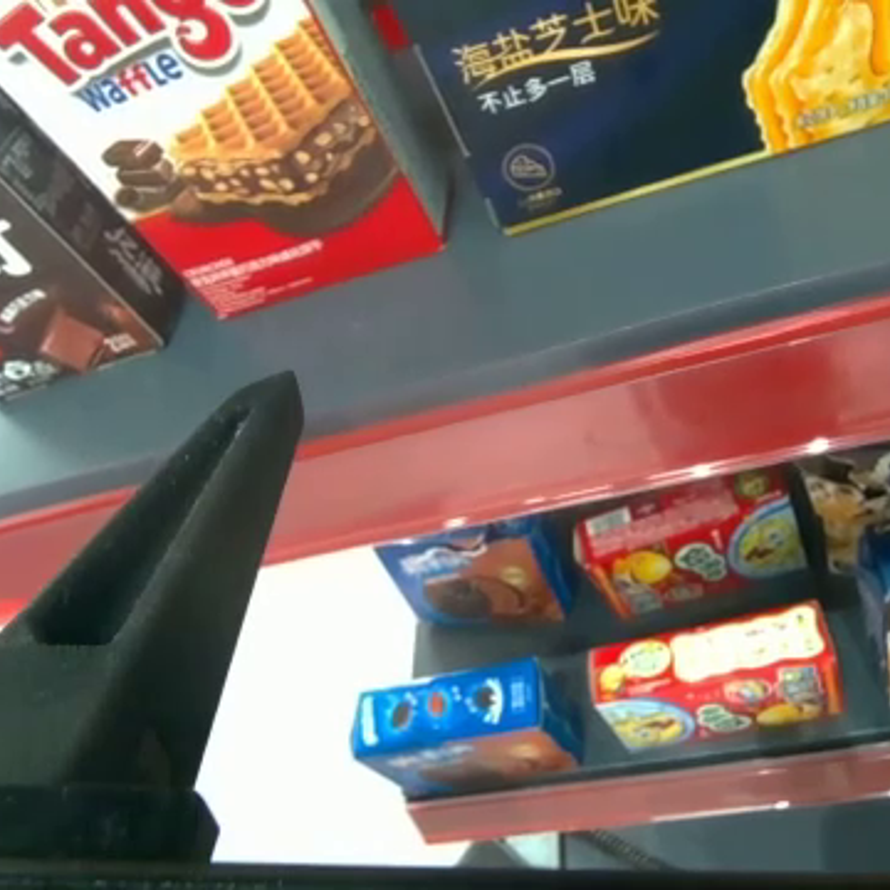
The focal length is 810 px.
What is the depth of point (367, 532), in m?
0.254
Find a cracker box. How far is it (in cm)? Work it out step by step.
Position in the image: (725, 678)
Edges: (596, 707), (833, 656)
Apparent size = √((833 − 596)² + (707 − 656)²) = 242 px
Real size ≈ 14.4 cm
Distance from the camera = focal length × real size ÷ apparent size = 810 × 14.4 ÷ 242 = 48.2 cm
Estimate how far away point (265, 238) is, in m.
0.245
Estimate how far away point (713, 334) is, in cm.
22.1
